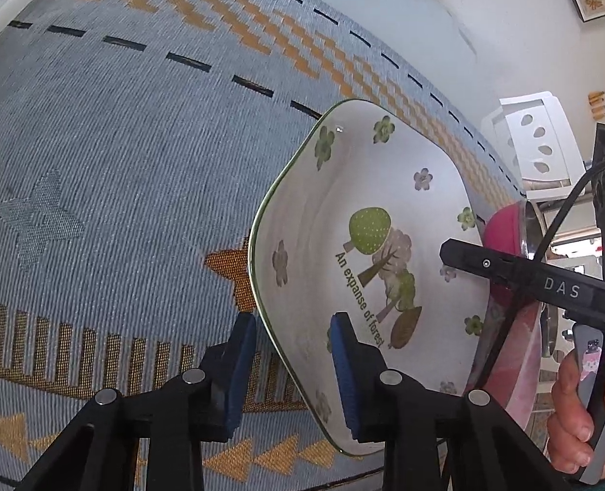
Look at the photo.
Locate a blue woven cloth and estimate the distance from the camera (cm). <112, 154>, 10.4 cm
